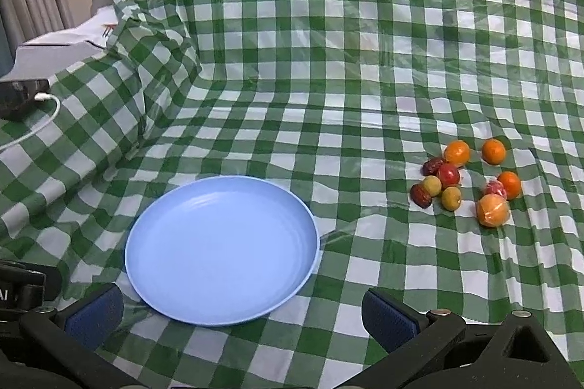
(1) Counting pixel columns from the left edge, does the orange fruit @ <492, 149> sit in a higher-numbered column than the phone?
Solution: Yes
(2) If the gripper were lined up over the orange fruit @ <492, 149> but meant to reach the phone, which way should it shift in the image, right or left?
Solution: Left
